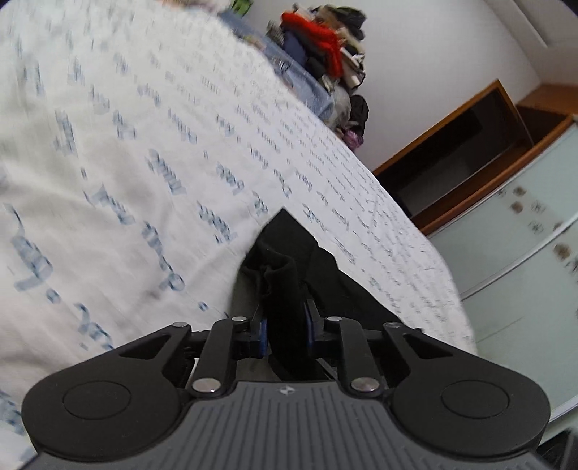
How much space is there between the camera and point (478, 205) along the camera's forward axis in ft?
5.093

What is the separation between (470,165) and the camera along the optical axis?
3.358 meters

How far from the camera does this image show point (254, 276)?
0.630 ft

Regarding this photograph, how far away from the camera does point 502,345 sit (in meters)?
0.742

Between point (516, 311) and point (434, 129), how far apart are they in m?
2.252

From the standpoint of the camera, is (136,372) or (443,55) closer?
(136,372)

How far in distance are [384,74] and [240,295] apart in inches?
112.42

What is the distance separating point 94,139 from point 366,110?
269.1 cm

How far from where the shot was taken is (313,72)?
71.31 inches

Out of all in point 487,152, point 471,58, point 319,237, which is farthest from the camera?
point 487,152

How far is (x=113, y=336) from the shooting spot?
0.104 meters

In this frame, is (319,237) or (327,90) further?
(327,90)

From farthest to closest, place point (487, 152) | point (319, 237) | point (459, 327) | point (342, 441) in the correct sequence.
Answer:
point (487, 152), point (459, 327), point (319, 237), point (342, 441)

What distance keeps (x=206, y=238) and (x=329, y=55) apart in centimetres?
217.5

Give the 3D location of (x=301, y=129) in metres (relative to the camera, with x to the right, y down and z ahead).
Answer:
(0.029, -0.233, 0.535)

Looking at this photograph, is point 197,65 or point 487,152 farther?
point 487,152

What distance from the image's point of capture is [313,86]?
1.196 metres

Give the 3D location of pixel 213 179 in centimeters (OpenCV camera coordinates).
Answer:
(-6.7, -5.6, 23.5)

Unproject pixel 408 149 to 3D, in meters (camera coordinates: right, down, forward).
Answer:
(1.296, -0.983, 2.596)

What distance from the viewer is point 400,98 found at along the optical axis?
2.322 meters

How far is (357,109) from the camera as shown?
2.328 metres

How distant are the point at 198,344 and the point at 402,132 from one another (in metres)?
2.963

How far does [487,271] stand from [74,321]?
1.492 meters
